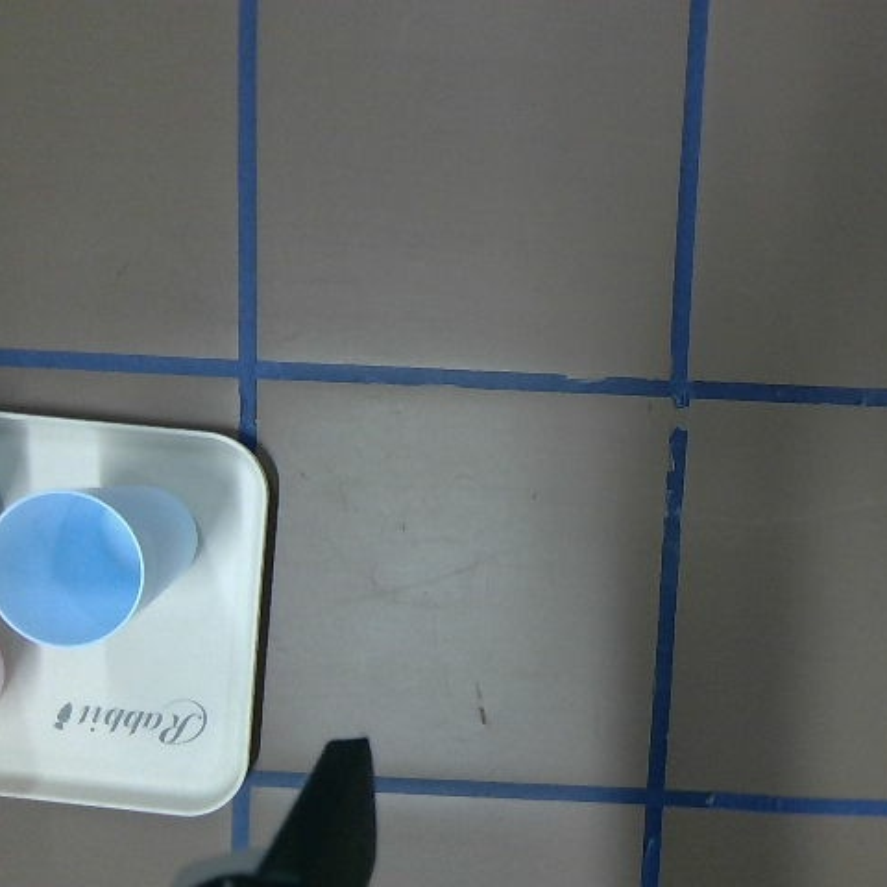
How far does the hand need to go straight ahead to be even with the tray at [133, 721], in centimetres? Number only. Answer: 32.1
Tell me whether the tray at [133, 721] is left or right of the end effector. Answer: left
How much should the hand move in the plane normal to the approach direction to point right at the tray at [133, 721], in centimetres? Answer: left: 26.4 and down: 13.9
